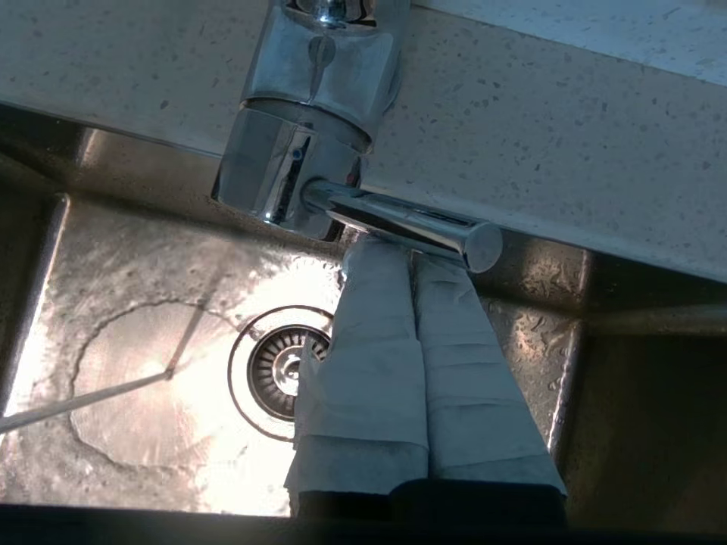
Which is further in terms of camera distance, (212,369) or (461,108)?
(212,369)

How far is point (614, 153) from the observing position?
0.687ft

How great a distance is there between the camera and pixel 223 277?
39.7cm

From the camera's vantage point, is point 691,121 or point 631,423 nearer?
point 691,121

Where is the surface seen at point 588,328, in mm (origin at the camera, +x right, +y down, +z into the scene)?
(189, 47, 408)

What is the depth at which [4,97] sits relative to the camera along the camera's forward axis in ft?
0.65

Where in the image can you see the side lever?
[413,222]

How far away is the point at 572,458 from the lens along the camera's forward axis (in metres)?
0.39

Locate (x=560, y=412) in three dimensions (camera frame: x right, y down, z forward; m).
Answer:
(0.165, 0.118, 0.407)

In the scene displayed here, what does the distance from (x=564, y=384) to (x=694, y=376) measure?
12.6cm

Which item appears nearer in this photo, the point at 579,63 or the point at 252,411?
the point at 579,63

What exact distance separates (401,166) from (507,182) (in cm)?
4.5

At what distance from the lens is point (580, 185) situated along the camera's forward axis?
0.21 metres

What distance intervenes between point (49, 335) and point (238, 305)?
154 millimetres

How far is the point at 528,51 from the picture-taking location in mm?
213

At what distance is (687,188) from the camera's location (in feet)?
0.69

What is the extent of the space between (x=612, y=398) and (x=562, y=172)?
0.742ft

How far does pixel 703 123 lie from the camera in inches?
8.35
